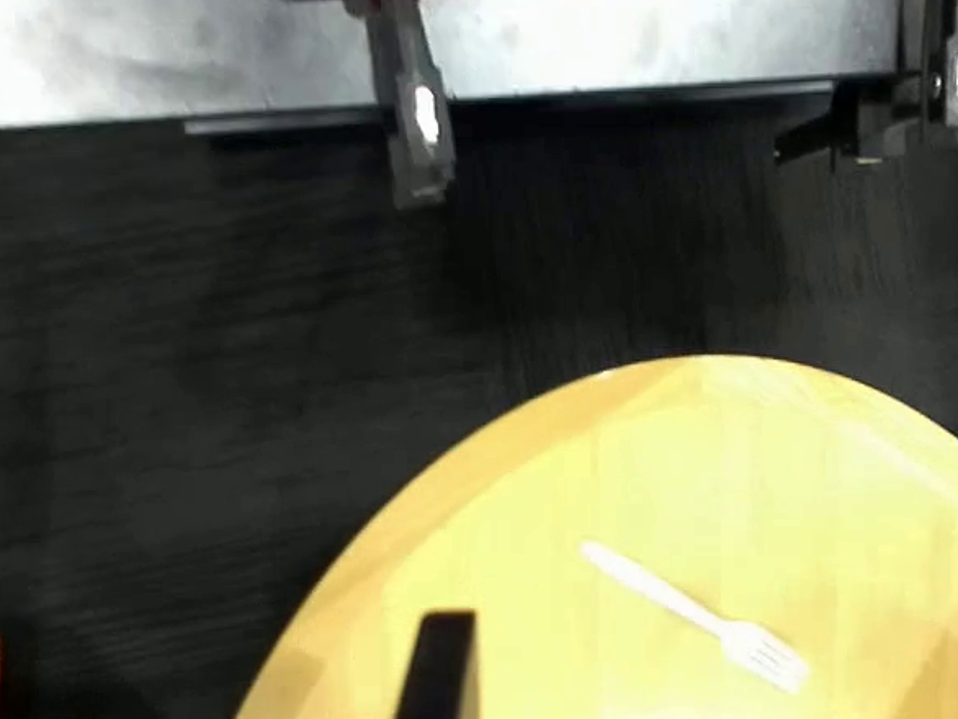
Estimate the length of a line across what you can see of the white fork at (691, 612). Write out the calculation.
Actual size ~ 16.4 cm
Edges: (582, 551), (805, 677)
Size in pixels = sqrt((805 - 582)**2 + (677 - 551)**2) = 256 px
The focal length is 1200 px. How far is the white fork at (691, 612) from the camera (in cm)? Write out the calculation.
Distance from the camera = focal length * actual size / size in pixels = 1200 * 16.4 / 256 = 76.9 cm
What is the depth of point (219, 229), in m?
1.14
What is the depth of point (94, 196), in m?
1.13
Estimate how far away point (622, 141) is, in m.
1.18
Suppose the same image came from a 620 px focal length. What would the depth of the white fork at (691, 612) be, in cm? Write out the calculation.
Distance from the camera = focal length * actual size / size in pixels = 620 * 16.4 / 256 = 39.7 cm
